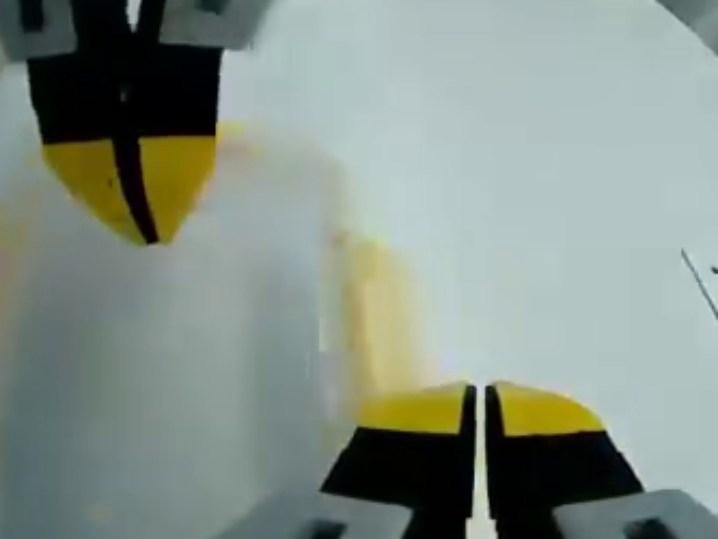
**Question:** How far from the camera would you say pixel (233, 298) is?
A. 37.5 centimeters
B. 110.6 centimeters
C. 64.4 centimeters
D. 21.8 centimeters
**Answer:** D. 21.8 centimeters

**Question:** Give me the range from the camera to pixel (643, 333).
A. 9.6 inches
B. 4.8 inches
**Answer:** A. 9.6 inches

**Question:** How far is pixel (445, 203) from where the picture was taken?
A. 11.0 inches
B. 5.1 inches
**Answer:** A. 11.0 inches

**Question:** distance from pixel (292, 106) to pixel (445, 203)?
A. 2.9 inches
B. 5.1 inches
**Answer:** B. 5.1 inches

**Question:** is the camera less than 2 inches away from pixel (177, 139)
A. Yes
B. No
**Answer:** B. No

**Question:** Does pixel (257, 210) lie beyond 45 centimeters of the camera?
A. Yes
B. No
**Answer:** B. No

